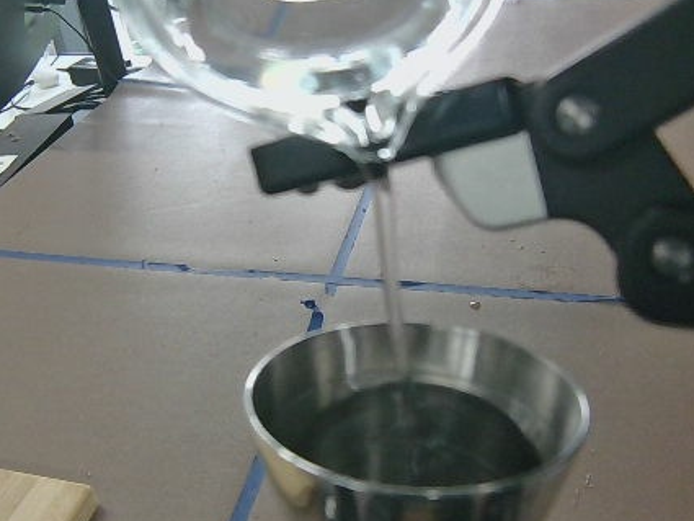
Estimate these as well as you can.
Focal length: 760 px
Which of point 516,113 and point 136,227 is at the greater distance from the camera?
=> Point 136,227 is farther.
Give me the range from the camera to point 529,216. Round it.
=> Around 4 inches.
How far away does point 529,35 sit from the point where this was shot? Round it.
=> Roughly 43 inches from the viewpoint.
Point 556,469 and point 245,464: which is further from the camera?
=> Point 245,464 is further.
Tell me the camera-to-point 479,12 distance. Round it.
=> About 4 inches.
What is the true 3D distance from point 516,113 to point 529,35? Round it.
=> roughly 42 inches
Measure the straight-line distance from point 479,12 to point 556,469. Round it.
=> Straight line: 4 inches.
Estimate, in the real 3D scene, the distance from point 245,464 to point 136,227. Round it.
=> It's about 13 inches.
